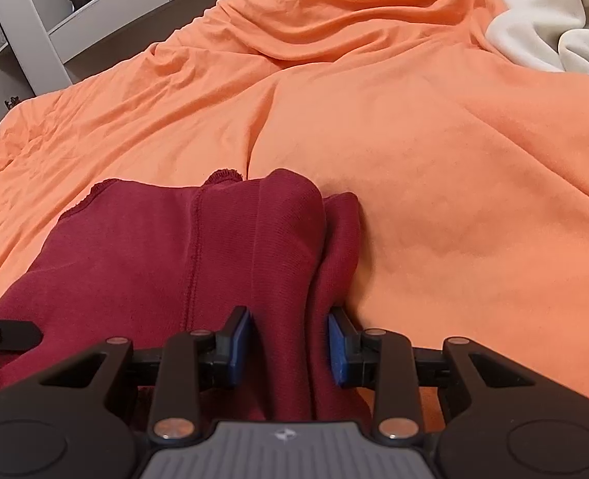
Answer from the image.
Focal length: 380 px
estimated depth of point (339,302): 0.139 m
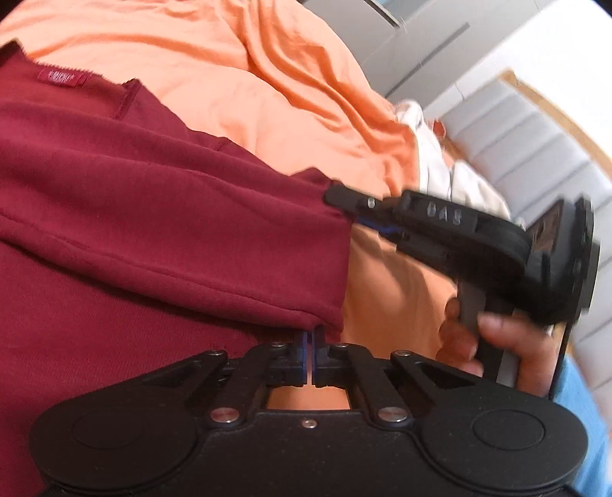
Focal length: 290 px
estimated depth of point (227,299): 0.135 m
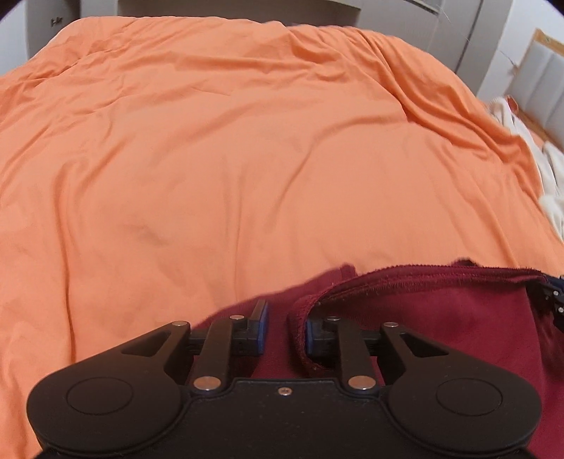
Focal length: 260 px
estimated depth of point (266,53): 0.474 m
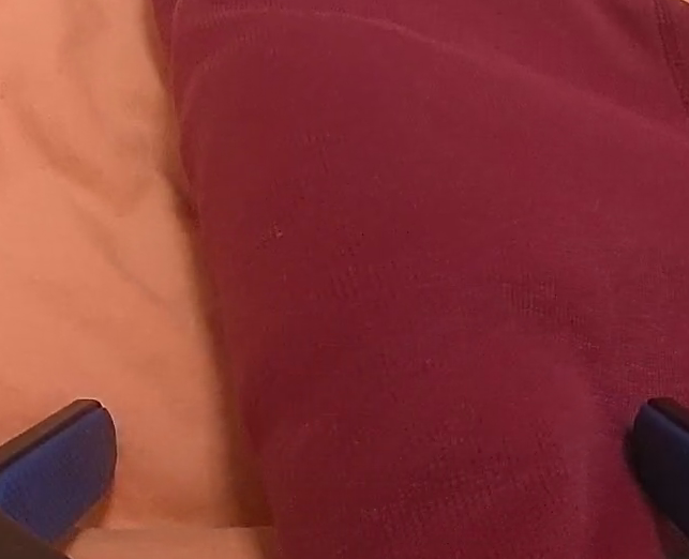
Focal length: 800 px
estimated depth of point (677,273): 0.178 m
